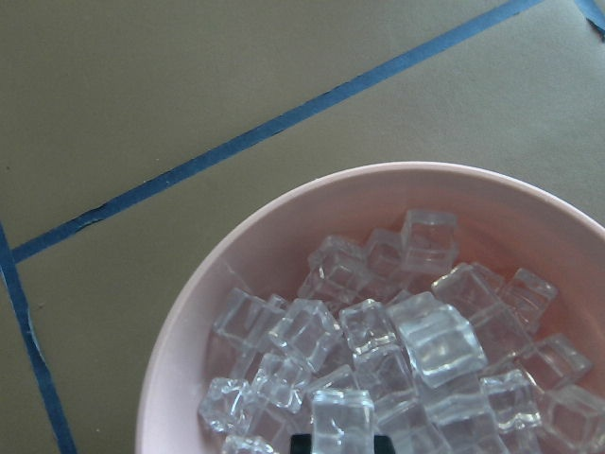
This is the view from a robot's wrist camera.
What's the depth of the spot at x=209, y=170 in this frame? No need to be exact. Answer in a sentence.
The spot at x=209, y=170 has a depth from the camera of 278mm.
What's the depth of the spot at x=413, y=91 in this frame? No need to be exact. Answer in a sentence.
The spot at x=413, y=91 has a depth from the camera of 276mm.
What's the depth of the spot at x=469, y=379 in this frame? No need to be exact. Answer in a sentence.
The spot at x=469, y=379 has a depth from the camera of 183mm.
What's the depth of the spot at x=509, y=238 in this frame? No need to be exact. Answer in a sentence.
The spot at x=509, y=238 has a depth from the camera of 194mm.
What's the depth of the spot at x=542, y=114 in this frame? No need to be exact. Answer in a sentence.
The spot at x=542, y=114 has a depth from the camera of 267mm.
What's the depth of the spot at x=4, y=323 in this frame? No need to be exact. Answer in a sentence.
The spot at x=4, y=323 has a depth from the camera of 271mm.
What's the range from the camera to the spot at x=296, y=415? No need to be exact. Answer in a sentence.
The spot at x=296, y=415 appears at a camera distance of 196mm.
